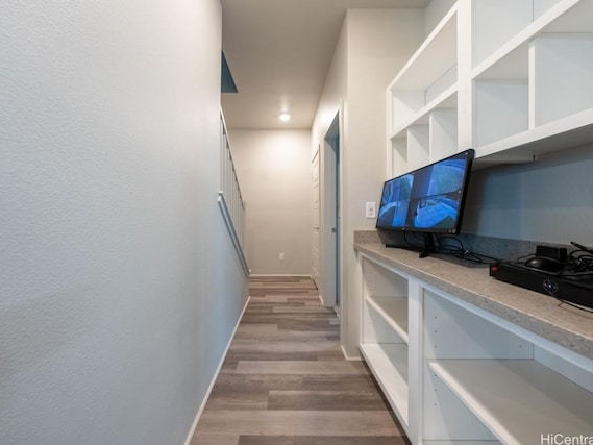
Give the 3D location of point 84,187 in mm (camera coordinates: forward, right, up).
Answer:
(633, -491, 82)

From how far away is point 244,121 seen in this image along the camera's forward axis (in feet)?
15.0

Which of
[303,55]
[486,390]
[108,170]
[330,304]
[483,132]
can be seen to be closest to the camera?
[108,170]

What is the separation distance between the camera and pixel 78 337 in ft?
2.00

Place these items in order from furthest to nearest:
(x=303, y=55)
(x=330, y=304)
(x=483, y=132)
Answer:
(x=330, y=304) > (x=303, y=55) > (x=483, y=132)

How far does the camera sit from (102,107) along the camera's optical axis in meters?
0.70

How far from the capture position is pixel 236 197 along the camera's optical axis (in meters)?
3.05

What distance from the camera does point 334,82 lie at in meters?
2.70

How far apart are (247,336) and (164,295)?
1620 mm

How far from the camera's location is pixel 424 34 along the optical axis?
210 centimetres

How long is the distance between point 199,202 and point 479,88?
1.44 metres

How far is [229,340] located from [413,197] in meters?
1.83

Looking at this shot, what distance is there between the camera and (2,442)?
445 mm

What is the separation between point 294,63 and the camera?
9.40ft

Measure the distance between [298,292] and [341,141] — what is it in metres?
2.37

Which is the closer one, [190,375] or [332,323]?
[190,375]

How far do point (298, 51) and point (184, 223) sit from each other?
7.27 feet

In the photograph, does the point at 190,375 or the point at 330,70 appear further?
the point at 330,70

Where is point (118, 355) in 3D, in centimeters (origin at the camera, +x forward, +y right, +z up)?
(76, -50, -37)

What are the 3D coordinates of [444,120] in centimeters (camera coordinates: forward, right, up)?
(155, 82, 57)

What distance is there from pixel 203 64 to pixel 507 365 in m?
2.11

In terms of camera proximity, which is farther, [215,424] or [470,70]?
[215,424]

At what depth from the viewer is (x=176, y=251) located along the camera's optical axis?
1202mm
